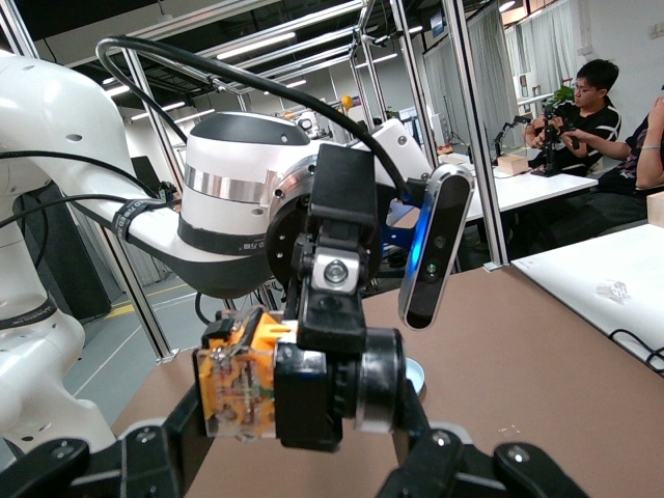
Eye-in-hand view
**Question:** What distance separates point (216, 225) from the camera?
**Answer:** It's 31.6 cm away.

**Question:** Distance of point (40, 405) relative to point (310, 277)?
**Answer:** Looks like 64.8 cm.

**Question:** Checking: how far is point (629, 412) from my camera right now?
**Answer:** I'd say 65.0 cm.

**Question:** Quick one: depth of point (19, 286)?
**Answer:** 59.4 cm.

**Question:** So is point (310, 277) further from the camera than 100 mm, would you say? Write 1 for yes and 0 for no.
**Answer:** 1

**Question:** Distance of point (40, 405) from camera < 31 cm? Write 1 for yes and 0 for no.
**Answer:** 0

